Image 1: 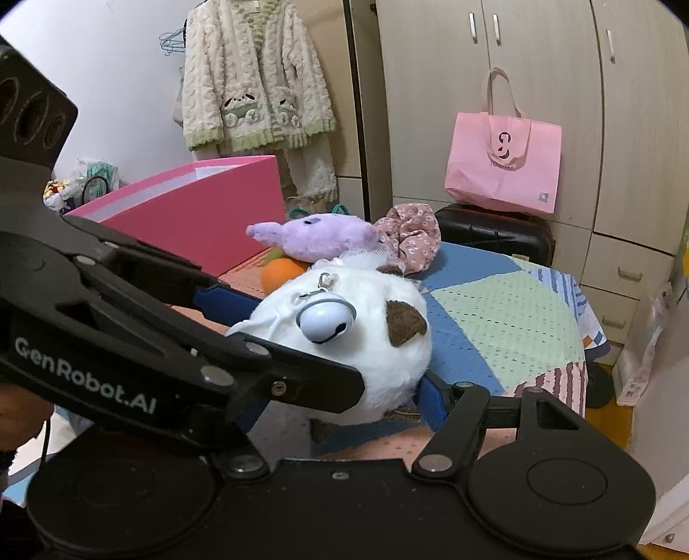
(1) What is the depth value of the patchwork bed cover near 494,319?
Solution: Roughly 231 millimetres from the viewpoint.
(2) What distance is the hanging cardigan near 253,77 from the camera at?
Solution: The camera is 842 millimetres from the hanging cardigan near 253,77.
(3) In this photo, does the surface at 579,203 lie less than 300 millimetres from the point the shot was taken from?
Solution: no
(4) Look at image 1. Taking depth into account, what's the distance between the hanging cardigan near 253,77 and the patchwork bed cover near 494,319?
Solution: I'd say 1036 millimetres.
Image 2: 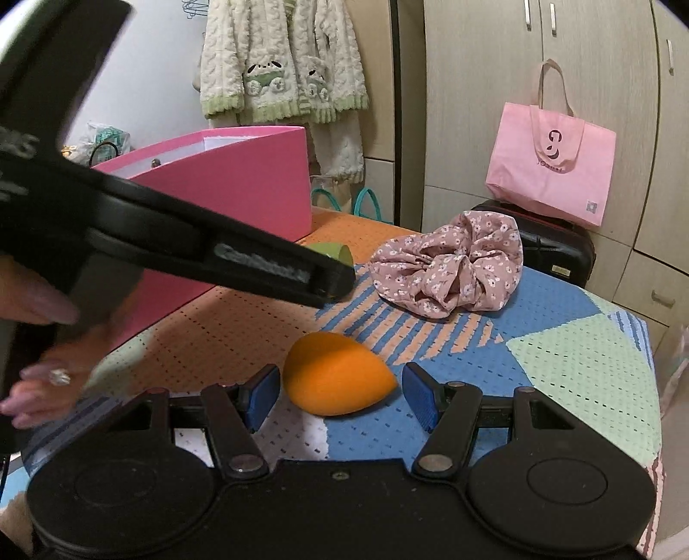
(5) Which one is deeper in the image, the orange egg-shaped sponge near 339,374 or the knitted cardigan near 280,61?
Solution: Farther: the knitted cardigan
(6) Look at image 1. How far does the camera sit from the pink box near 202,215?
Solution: 287 millimetres, roughly.
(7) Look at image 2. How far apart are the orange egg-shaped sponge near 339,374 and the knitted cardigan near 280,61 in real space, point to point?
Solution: I get 959 millimetres.
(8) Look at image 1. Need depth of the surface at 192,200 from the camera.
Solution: The surface at 192,200 sits about 272 millimetres away.
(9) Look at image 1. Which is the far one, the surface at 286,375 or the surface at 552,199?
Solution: Probably the surface at 552,199.
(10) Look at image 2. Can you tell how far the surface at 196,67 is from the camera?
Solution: 1076 millimetres or so.
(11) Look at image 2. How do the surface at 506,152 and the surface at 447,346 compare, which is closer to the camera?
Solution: The surface at 447,346 is nearer.
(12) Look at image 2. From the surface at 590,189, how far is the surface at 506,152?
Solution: About 227 millimetres.
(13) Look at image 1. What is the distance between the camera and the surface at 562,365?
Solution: Its depth is about 182 millimetres.
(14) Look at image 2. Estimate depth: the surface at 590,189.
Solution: 536 millimetres, roughly.
